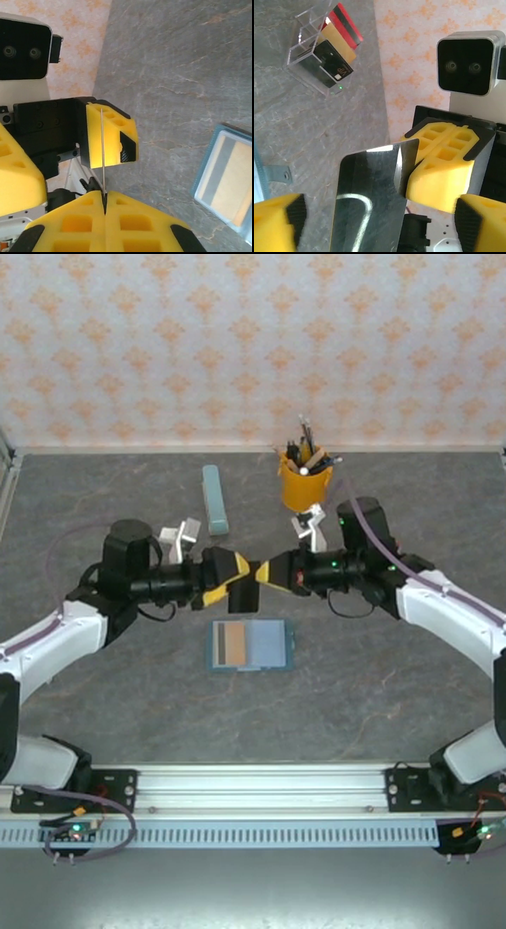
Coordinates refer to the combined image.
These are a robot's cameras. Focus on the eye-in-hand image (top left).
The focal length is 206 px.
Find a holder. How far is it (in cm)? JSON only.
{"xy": [209, 173], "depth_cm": 24.9}
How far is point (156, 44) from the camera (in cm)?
37.9
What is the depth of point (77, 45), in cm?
64.4
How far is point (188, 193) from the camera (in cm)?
29.0
